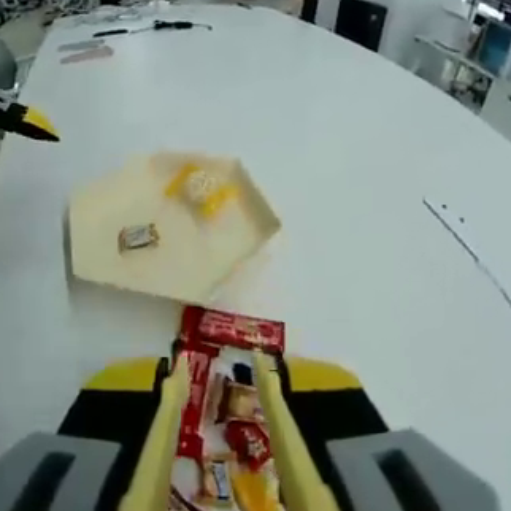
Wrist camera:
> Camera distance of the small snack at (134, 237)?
0.321 meters.
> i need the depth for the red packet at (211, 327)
0.257 meters.
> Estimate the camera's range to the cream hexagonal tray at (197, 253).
0.323 meters.
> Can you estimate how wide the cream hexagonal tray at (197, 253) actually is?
0.204 meters.
